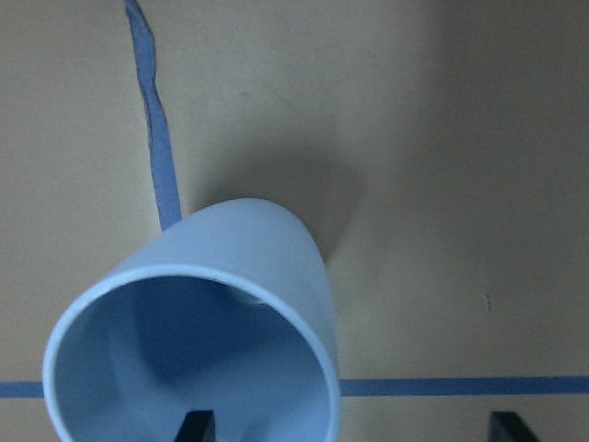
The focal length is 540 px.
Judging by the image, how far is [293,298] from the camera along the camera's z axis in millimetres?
153

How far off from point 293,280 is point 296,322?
0.021 meters

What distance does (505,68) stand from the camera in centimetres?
21.0

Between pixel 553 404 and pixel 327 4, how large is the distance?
8.39 inches

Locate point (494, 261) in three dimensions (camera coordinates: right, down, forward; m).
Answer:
(0.088, 0.018, 0.238)

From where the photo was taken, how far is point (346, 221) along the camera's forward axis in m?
0.238

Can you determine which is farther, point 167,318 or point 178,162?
point 178,162

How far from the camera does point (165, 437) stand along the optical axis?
0.601 ft

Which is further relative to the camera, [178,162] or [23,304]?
[23,304]

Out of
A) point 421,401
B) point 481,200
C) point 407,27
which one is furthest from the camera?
point 421,401

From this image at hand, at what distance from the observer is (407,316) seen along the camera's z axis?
251mm

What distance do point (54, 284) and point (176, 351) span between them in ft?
0.290

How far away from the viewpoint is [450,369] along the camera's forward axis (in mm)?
258

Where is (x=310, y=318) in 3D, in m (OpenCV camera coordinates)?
(0.005, 0.027, 0.150)

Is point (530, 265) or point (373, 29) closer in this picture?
point (373, 29)

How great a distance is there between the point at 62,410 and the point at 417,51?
0.175 meters

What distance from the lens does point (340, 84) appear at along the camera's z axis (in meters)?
0.218

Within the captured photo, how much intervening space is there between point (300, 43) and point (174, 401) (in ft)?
0.469

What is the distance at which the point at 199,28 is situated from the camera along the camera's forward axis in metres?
0.216

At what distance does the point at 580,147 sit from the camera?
21.7 cm

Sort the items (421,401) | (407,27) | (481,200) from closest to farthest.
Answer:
1. (407,27)
2. (481,200)
3. (421,401)

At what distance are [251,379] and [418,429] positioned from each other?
110 millimetres

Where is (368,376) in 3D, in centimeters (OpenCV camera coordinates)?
(3.6, 7.6, 26.4)
